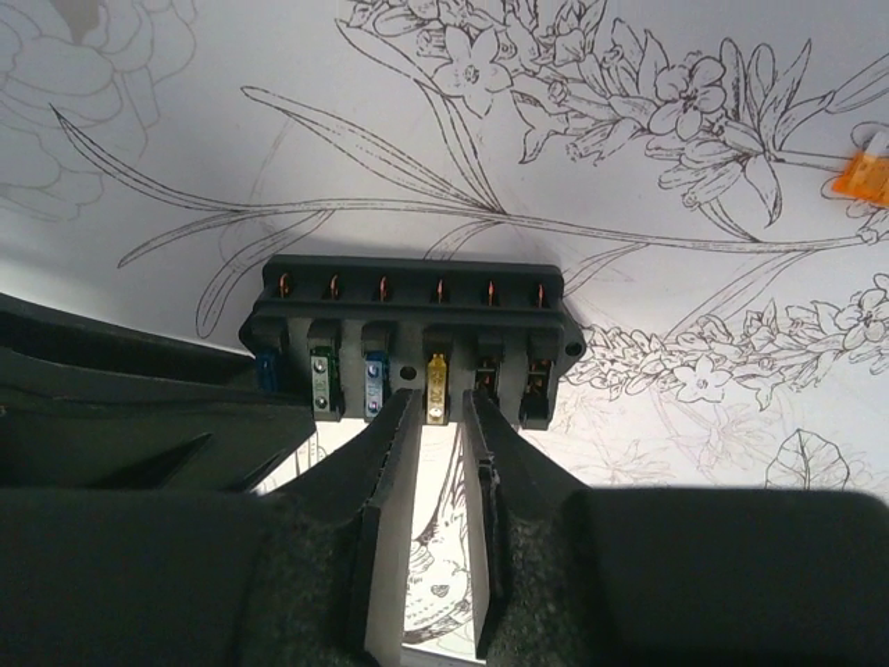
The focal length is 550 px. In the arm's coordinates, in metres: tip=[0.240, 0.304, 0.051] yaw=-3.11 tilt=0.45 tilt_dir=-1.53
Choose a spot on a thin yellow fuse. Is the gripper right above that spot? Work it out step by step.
Thin yellow fuse: at (436, 371)
Spot straight below the gripper: (429, 388)
Error right in the picture: about 0.002 m
Error up in the picture: about 0.005 m
Picture right, in the arm's axes = (cos(yaw), sin(yaw)) = (cos(-3.11), sin(-3.11)) = (-1.000, -0.032)
Picture up, in the arm's axes = (-sin(yaw), cos(yaw)) = (0.032, -1.000)
Move = error right * picture right + error up * picture up = 0.002 * (-1.000, -0.032) + 0.005 * (0.032, -1.000) = (-0.002, -0.005) m
New position = tip + move = (0.240, 0.304) + (-0.002, -0.005) = (0.238, 0.299) m
Distance to move = sqrt((-0.002)^2 + (-0.005)^2) = 0.005 m
Lined up (within 0.02 m)? 0.005 < 0.02, so yes
